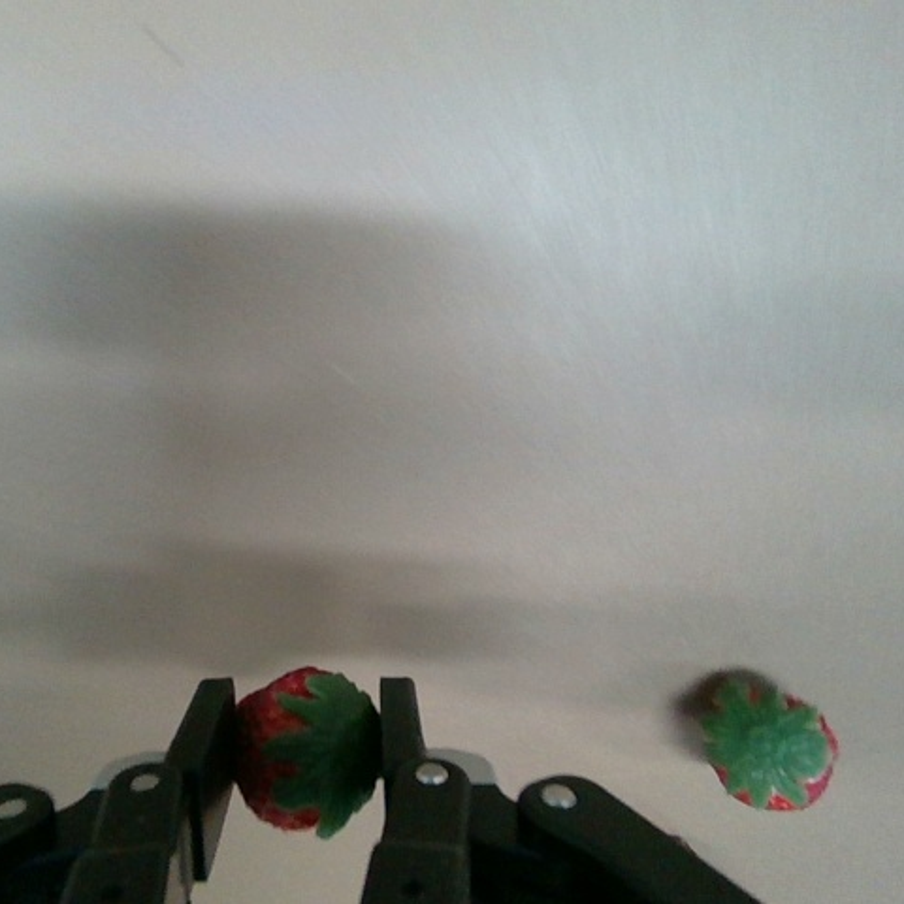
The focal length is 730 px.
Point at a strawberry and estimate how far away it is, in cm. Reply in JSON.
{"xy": [309, 726], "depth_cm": 13.9}
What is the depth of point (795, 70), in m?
0.163
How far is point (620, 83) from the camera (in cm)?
16.6
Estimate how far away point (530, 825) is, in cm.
10.5
